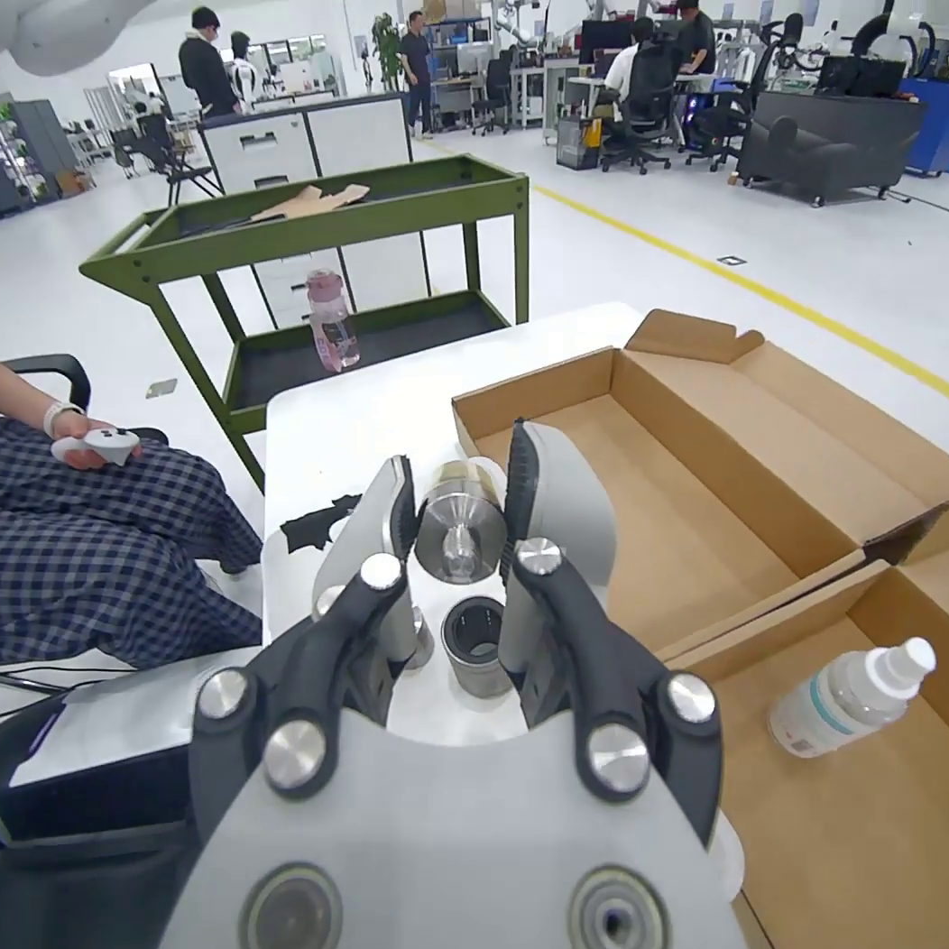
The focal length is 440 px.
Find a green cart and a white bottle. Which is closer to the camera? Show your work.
Green cart: pixel (319, 225), depth ≈ 68.1 cm
White bottle: pixel (847, 698), depth ≈ 20.5 cm
Depths: 20.5 < 68.1
Closer to the camera: white bottle
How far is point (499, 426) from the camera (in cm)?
52.2
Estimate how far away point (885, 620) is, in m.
0.288
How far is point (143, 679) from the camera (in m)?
0.610
